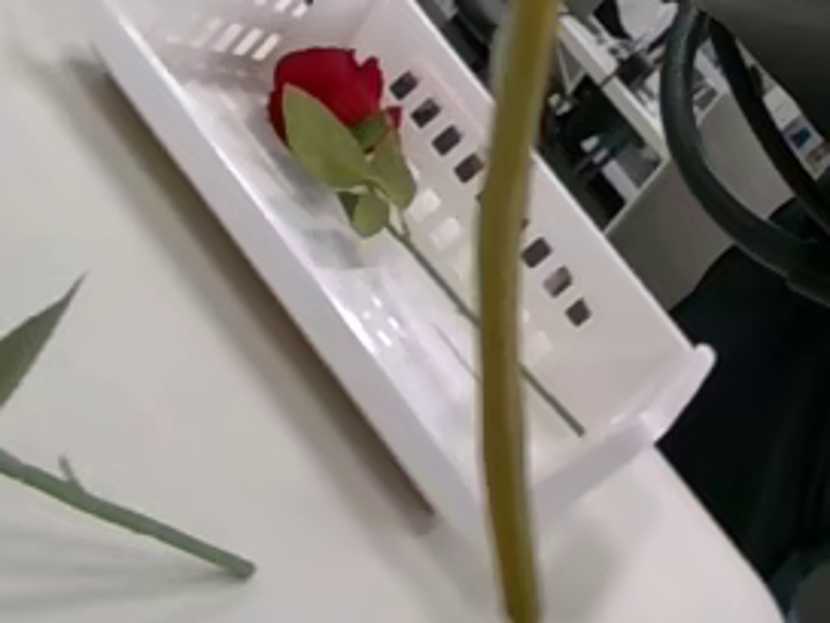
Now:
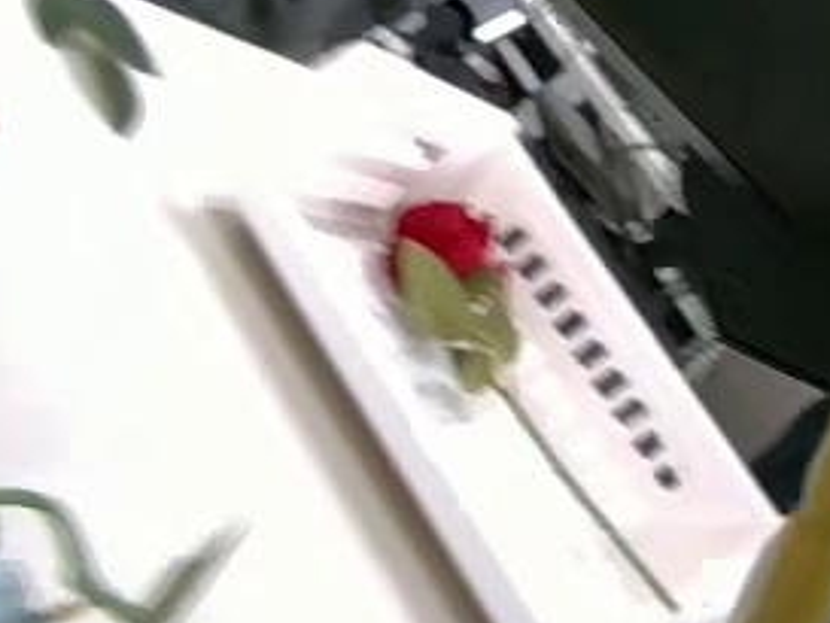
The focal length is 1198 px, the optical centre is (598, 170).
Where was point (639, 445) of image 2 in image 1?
[548, 283]
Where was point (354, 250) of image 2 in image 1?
[233, 101]
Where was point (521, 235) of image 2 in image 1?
[413, 80]
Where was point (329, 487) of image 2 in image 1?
[214, 332]
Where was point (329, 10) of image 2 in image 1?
out of view
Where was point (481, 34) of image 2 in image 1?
out of view
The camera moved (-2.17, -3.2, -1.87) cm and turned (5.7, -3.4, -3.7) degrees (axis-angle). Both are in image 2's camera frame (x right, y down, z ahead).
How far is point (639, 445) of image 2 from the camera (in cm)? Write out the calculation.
In image 1: (548, 283)
Lens distortion: small
With the camera's turn undone = (548, 283) rotated by (-5.7, 3.4, 3.7) degrees = (608, 403)
Shift in y = 403 - 445 = -42 px
Pixels from centre = 403 - 170 = 233 px
Depth = (focal length · move down - pixels from centre · move ahead) / shift = (1198 · (-3.2) - 233 · (-1.87)) / (-42) = (-3833.6 - (-435.71)) / (-42) = -3397.89 / (-42) = 80.9 cm
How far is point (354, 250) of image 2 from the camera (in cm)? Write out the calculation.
In image 1: (233, 101)
Lens distortion: small
With the camera's turn undone = (233, 101) rotated by (-5.7, 3.4, 3.7) degrees = (311, 200)
Shift in y = 200 - 250 = -50 px
Pixels from centre = 200 - 170 = 30 px
Depth = (focal length · move down - pixels from centre · move ahead) / shift = (1198 · (-3.2) - 30 · (-1.87)) / (-50) = (-3833.6 - (-56.1)) / (-50) = -3777.5 / (-50) = 75.5 cm
